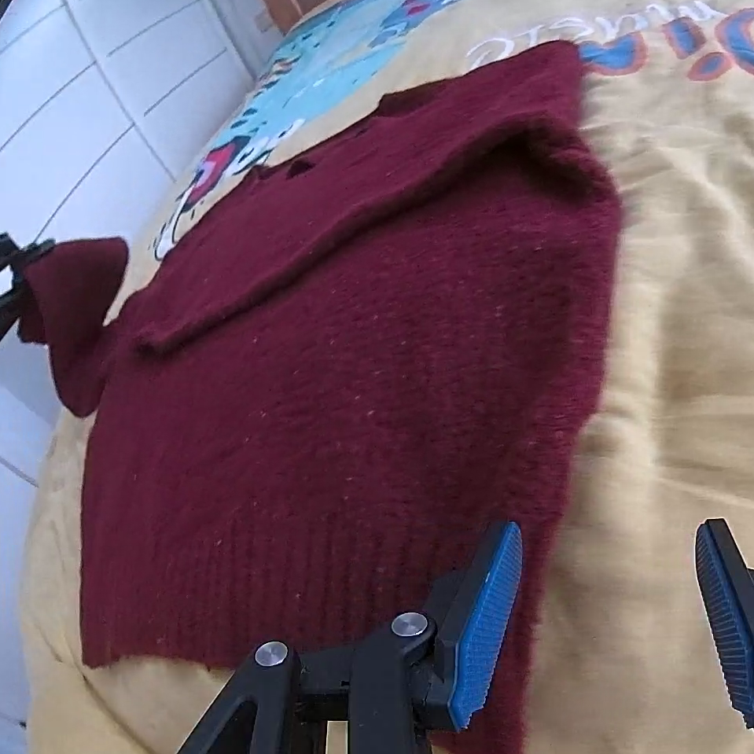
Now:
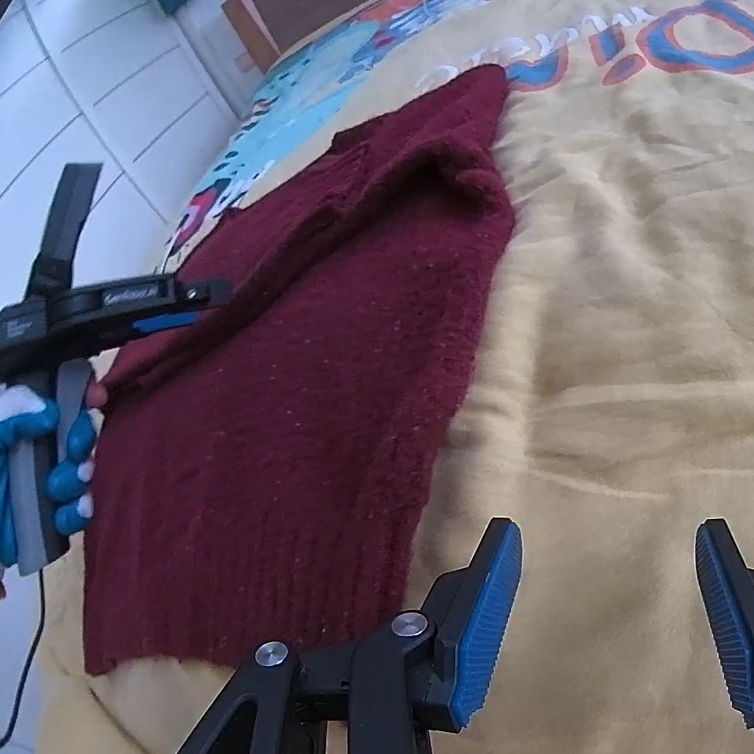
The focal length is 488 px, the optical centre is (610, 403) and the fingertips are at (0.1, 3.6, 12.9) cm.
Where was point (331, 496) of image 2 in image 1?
[423, 498]
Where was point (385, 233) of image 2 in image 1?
[464, 207]
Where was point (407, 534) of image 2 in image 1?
[545, 549]
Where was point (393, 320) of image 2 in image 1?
[492, 305]
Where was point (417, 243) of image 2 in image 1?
[511, 222]
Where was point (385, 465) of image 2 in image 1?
[522, 473]
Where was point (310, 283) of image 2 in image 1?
[371, 253]
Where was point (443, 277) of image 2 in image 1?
[560, 265]
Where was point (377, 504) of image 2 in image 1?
[513, 517]
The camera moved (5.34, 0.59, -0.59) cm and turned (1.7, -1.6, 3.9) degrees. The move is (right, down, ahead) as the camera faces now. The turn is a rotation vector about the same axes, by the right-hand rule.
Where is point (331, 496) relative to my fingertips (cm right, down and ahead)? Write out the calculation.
In image 1: (423, 498)
Lens distortion: too large to triangulate
Depth by eye ≈ 17.1 cm
Right of the camera ≈ -11.3 cm
Down from the camera ≈ 3.7 cm
Offset = (right, down, depth) - fingertips = (-11.3, 3.7, 17.1) - (0.1, 3.6, 12.9) = (-11.4, 0.1, 4.2) cm
Between the fingers? no
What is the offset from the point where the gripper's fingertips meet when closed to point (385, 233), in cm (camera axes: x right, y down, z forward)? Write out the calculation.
In image 1: (464, 207)
Lens distortion: too large to triangulate
Depth by eye ≈ 25.0 cm
Right of the camera ≈ -13.1 cm
Down from the camera ≈ -9.9 cm
Offset = (right, down, depth) - fingertips = (-13.1, -9.9, 25.0) - (0.1, 3.6, 12.9) = (-13.2, -13.5, 12.1) cm
Between the fingers? no
